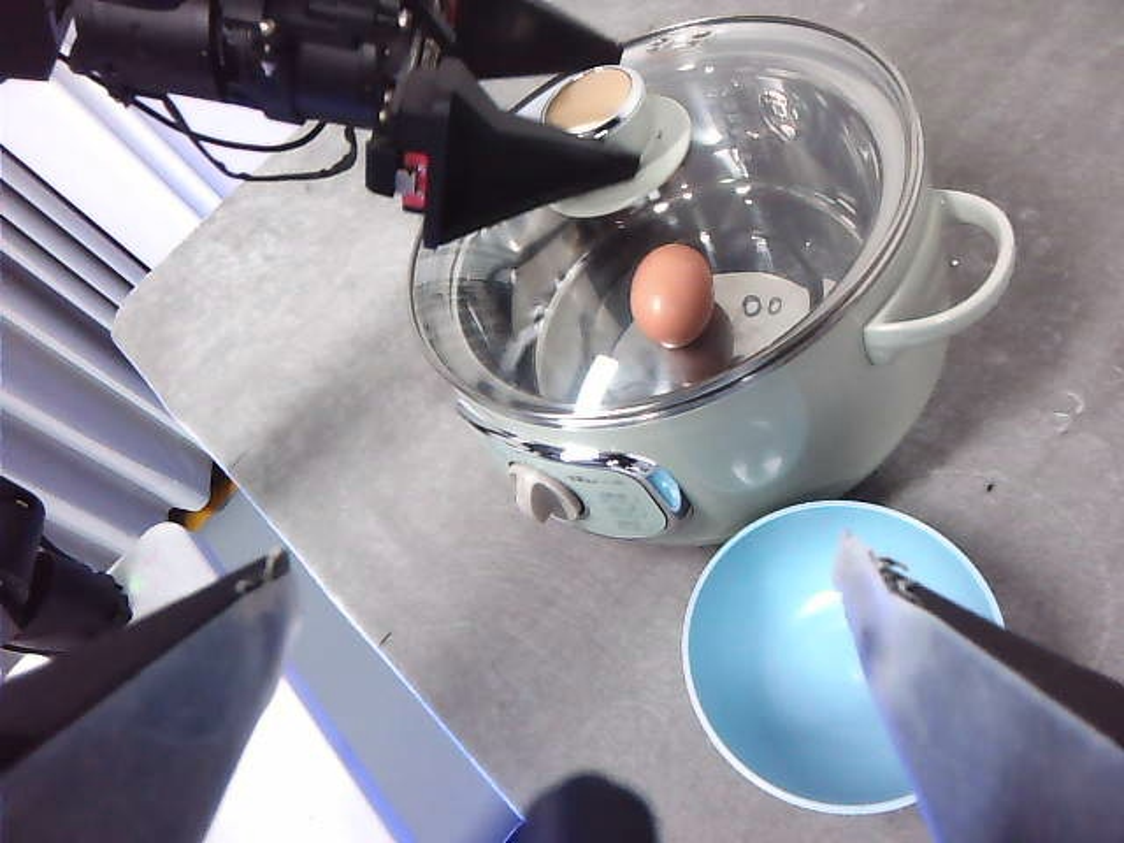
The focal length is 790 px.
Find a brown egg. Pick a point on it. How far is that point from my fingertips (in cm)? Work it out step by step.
Where the fingertips would meet: at (575, 572), depth ≈ 13.4 cm
Brown egg: at (673, 290), depth ≈ 38.3 cm
Ahead = object depth - fingertip depth = 38.3 - 13.4 = 24.9 cm
Right of the fingertips ≈ 4.7 cm
Down from the fingertips ≈ -8.8 cm
Distance = √(ahead² + right² + down²) = √(24.9² + 4.7² + (-8.8)²) = 26.8 cm
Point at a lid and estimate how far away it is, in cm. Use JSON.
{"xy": [773, 143], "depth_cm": 39.1}
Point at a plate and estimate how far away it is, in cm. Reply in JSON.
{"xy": [824, 652], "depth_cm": 34.7}
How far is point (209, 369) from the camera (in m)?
0.672
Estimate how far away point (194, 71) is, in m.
0.282
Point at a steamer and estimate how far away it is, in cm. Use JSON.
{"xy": [791, 422], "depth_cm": 31.1}
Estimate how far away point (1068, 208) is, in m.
0.424
